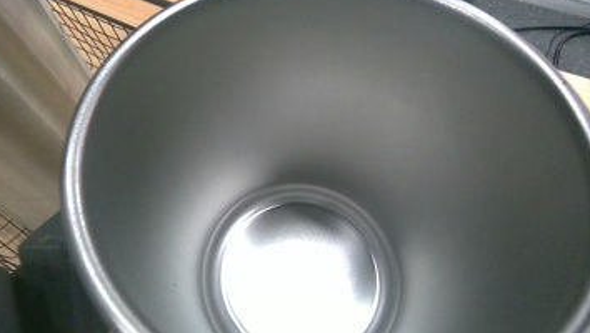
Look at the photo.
What distance is there between the empty steel cup at (344, 187) and point (224, 275)? Reply in plain English. A straight line from the empty steel cup at (344, 187) to point (224, 275) would be 5 centimeters long.
Please compute the straight-line distance between point (550, 9) and point (510, 5). Reply in plain English. Taking depth into account, point (550, 9) and point (510, 5) are 14 centimeters apart.
What's the camera's distance to point (259, 228)? Reply in plain English. The distance from the camera to point (259, 228) is 13 centimeters.
What's the depth to the empty steel cup at (344, 187)? Reply in plain English. The empty steel cup at (344, 187) lies at roughly 13 centimeters from the camera.
From this vantage point, how far off is point (224, 275)? Reply in plain English. From where the picture was taken, point (224, 275) is about 12 centimeters away.
Does the camera see point (2, 75) at a greater distance than point (510, 5)? Write 1 for yes and 0 for no. 0
Depth comparison between point (350, 167) and point (550, 9): which is farther? Reply in plain English. Comparing point (350, 167) with point (550, 9), the object at greater depth is point (550, 9).
